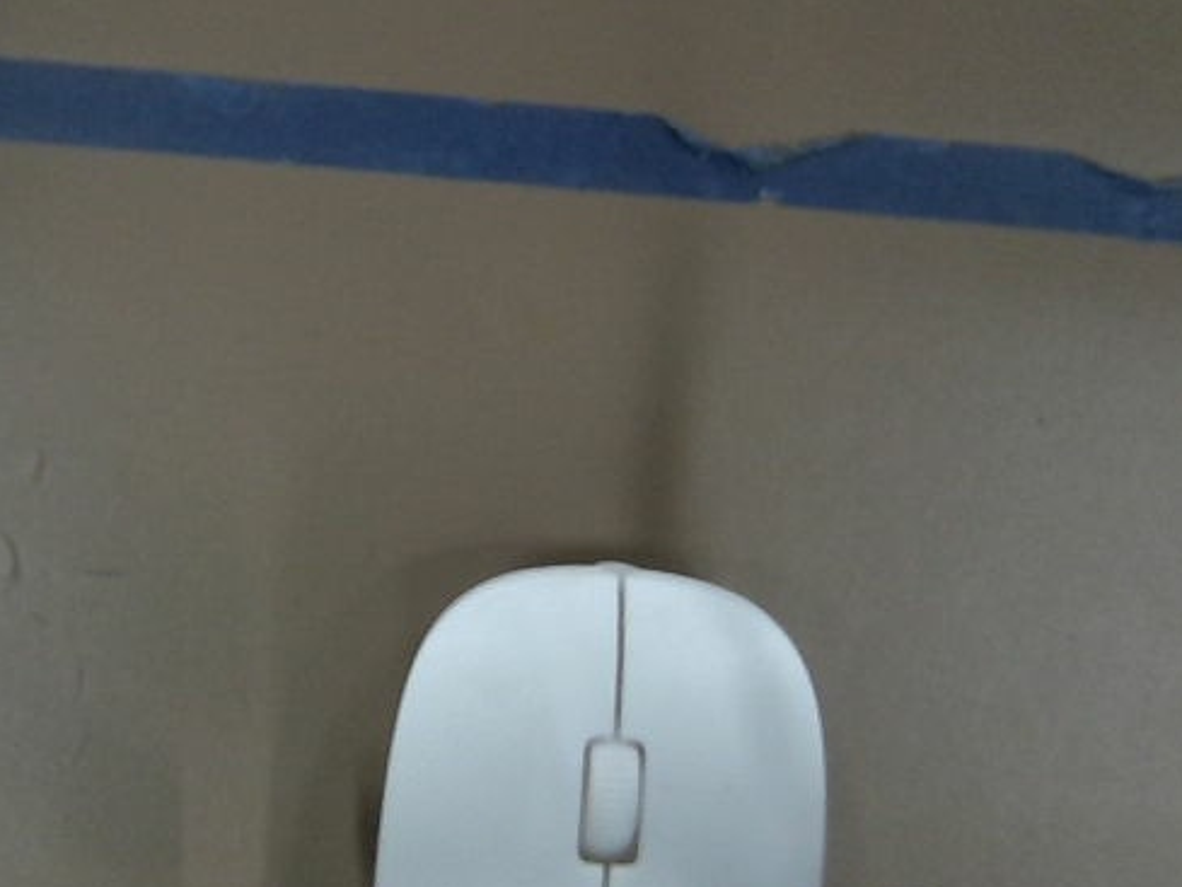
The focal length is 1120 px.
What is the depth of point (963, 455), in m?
0.154
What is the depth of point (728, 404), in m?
0.153
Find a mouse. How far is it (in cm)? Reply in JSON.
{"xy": [600, 885], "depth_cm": 14.4}
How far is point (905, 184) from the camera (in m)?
0.147
